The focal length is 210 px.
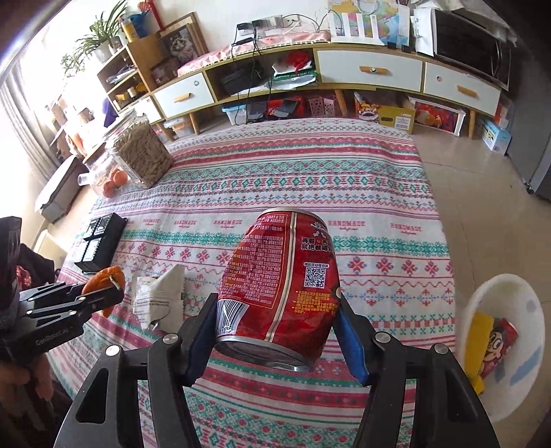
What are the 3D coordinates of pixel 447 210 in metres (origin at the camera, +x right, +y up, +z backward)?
(0.570, 0.108, -0.534)

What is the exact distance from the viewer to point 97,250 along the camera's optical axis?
0.250 meters

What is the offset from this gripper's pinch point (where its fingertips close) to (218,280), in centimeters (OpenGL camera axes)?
(-6.4, -0.4, -8.9)

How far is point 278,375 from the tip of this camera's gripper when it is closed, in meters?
0.081

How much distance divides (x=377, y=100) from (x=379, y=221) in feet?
3.103

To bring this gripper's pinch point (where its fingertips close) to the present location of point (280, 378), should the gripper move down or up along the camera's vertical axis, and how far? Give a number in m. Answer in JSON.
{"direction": "down", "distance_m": 0.079}

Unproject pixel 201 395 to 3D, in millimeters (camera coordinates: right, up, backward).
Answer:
(-72, -145, -154)

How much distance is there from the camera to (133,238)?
281 mm

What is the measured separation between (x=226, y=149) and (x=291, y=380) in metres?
0.362

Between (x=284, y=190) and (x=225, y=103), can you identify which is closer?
(x=284, y=190)

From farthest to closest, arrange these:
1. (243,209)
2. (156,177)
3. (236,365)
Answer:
(156,177) → (243,209) → (236,365)

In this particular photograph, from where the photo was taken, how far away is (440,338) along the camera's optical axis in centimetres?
13.9

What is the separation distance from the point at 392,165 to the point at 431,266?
156mm

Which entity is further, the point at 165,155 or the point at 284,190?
the point at 165,155

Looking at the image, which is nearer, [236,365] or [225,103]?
[236,365]

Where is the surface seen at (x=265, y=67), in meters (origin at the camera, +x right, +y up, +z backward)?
(-0.059, 0.908, -0.822)

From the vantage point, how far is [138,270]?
0.815ft

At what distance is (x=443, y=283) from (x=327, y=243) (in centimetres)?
15.7

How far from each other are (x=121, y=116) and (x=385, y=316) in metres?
0.503

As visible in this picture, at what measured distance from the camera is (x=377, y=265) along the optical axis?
0.614 ft

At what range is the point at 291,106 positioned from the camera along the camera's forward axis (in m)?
0.834

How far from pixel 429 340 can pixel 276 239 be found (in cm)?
17.0

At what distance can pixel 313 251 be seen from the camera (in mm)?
109

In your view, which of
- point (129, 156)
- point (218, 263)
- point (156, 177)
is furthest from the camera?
point (156, 177)

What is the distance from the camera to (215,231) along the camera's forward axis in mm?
256

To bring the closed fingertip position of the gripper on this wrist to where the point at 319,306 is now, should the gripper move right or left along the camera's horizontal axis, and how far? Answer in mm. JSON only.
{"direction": "right", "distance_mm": 19}

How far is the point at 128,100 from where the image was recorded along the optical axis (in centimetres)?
90.6
